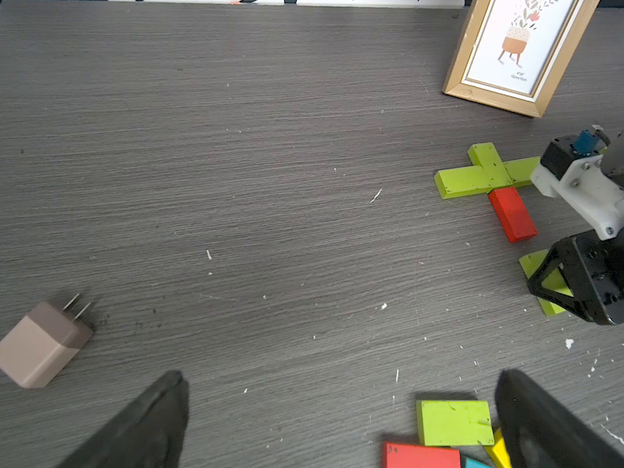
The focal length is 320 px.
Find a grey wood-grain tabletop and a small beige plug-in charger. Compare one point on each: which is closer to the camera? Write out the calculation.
Grey wood-grain tabletop: at (215, 156), depth ≈ 36.6 cm
Small beige plug-in charger: at (38, 343), depth ≈ 24.2 cm
Depths: 24.2 < 36.6
Closer: small beige plug-in charger
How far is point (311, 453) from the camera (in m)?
0.26
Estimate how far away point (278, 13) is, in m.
0.50
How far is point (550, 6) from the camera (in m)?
0.39
